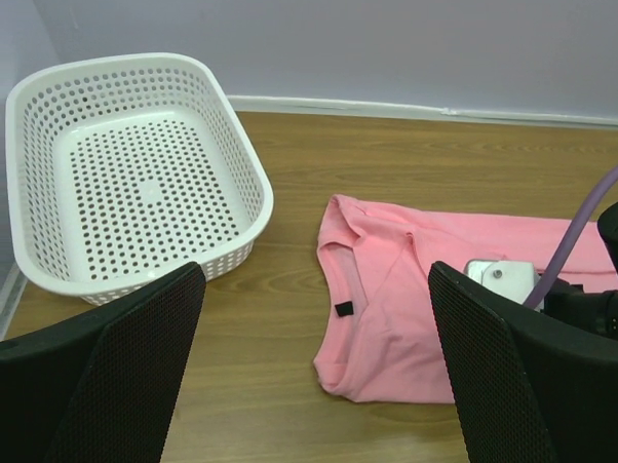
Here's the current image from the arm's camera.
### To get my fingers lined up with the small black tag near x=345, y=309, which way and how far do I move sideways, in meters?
right: 0.022

